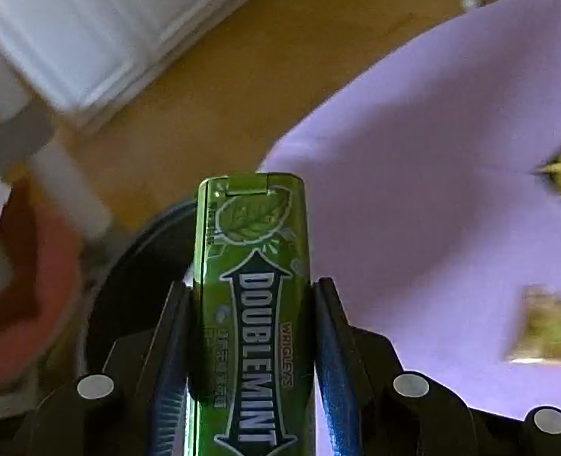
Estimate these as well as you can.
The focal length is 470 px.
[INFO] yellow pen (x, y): not found
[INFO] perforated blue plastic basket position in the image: not visible
[INFO] green Doublemint gum box position in the image: (x=251, y=326)
